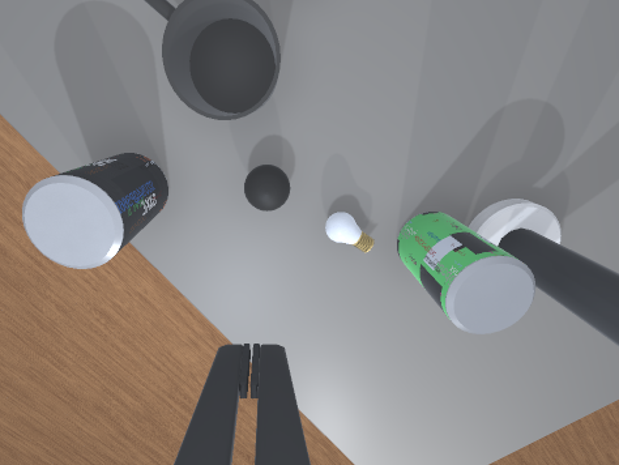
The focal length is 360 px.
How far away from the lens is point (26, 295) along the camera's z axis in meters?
1.05

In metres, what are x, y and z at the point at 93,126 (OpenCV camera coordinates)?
(-0.200, -0.098, 0.317)

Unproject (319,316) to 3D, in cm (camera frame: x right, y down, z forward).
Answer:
(1.0, 9.6, 40.8)

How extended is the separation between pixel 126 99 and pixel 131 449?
1461 millimetres

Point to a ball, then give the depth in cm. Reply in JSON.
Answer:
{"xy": [267, 187], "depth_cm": 31.0}

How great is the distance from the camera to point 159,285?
1.08 meters

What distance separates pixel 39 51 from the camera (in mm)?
293

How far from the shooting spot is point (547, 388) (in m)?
0.47

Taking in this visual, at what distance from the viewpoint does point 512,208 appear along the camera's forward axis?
1.197 feet

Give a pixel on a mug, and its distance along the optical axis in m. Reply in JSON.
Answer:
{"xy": [218, 51], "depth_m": 0.306}

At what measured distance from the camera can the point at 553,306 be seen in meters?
0.43

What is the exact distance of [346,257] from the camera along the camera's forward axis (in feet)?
1.27

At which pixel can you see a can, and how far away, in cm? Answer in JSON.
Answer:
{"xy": [94, 209], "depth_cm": 22.3}

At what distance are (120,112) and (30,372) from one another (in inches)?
50.58

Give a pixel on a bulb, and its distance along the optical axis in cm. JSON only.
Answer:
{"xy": [348, 231], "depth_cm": 34.5}

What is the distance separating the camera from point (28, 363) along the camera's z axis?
113.0cm

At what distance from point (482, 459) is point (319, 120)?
0.50m
